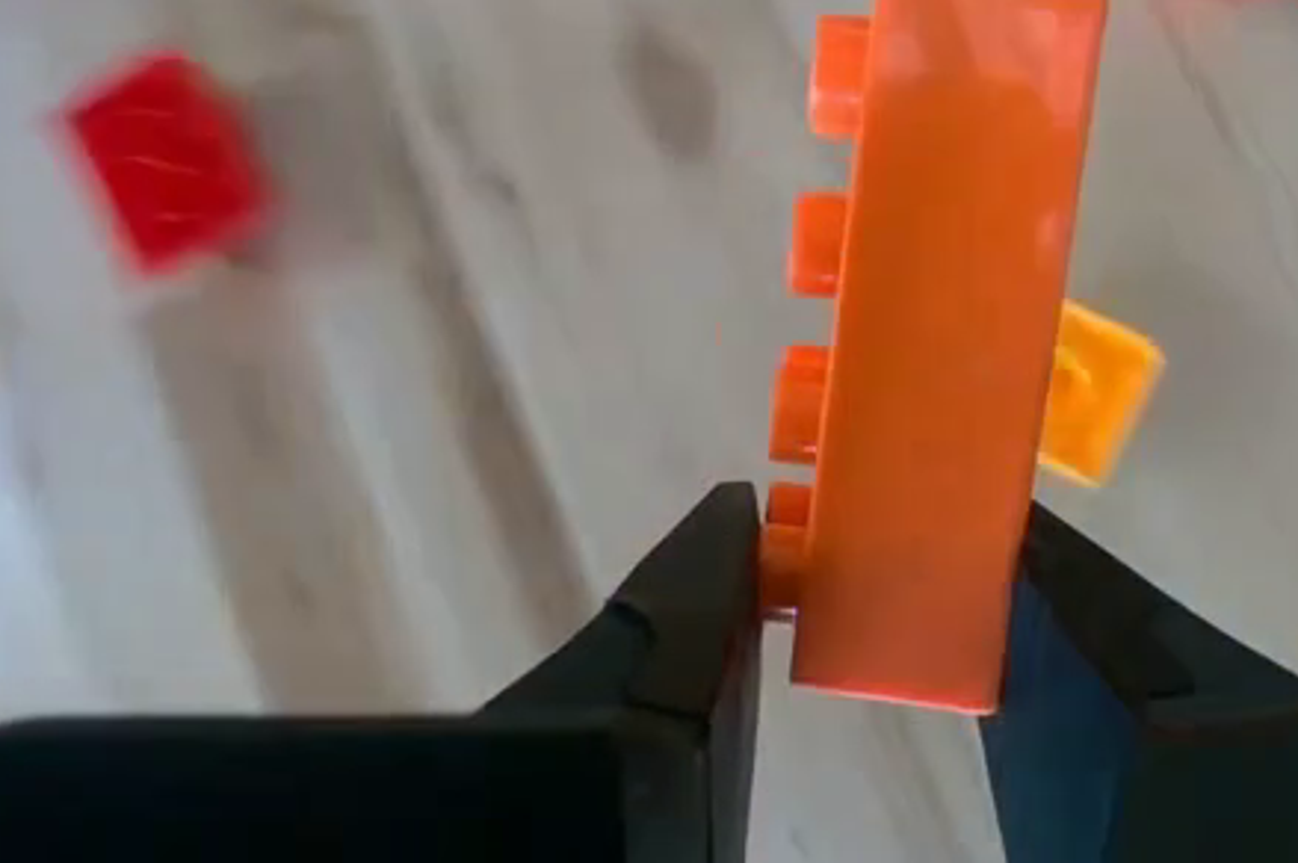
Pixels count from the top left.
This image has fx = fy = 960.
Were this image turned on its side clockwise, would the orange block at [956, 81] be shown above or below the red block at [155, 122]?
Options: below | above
below

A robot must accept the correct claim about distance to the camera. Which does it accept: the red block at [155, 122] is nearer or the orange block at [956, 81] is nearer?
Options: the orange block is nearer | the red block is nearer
the orange block is nearer

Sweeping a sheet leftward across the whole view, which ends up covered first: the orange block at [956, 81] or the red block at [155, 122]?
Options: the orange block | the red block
the orange block

